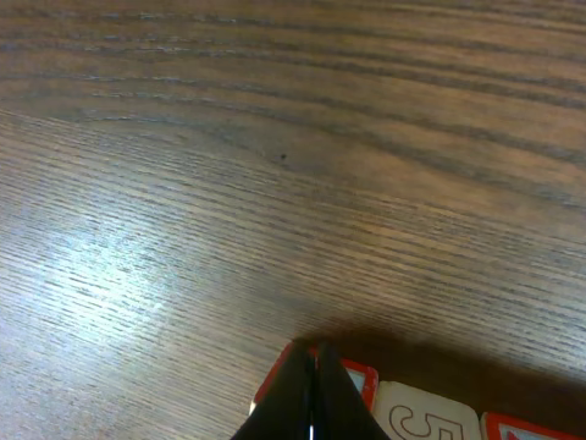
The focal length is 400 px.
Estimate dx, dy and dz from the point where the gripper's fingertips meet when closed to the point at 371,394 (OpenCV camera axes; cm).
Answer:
(1.8, 1.4, 1.4)

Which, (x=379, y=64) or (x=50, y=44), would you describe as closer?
(x=379, y=64)

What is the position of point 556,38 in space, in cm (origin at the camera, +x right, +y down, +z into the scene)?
(5.9, -4.1, 8.5)

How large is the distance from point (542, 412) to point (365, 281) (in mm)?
60

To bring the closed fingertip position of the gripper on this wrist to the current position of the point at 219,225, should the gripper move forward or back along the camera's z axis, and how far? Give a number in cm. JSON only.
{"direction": "forward", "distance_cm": 2.9}

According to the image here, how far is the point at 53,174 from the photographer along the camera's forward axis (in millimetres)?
140

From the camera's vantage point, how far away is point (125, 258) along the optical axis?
0.139 metres

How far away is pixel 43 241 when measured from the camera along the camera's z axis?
5.87 inches

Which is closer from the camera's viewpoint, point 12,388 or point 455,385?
point 455,385

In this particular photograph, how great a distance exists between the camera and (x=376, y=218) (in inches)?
4.24

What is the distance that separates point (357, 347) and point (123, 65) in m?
0.111

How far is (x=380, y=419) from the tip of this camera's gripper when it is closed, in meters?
0.027

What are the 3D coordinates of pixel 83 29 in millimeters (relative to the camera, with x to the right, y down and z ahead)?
(-64, -58, 122)

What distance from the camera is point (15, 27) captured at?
130mm

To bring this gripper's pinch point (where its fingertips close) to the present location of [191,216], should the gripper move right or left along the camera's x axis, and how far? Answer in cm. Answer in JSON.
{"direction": "left", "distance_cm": 3.6}

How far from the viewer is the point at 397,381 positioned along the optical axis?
0.385 feet

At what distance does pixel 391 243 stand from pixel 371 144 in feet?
0.090

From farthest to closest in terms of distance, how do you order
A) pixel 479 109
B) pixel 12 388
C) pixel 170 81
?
pixel 12 388 → pixel 170 81 → pixel 479 109

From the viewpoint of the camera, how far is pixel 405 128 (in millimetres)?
100

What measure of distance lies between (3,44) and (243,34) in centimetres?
8.7

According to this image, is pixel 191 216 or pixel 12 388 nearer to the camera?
pixel 191 216

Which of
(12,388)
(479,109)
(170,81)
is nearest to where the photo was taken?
(479,109)

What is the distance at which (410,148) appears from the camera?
100mm

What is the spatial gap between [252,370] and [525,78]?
0.116 metres

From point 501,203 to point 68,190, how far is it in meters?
0.136

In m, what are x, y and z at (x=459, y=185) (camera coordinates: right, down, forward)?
(0.042, -0.009, 0.099)

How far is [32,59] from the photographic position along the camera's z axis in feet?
0.430
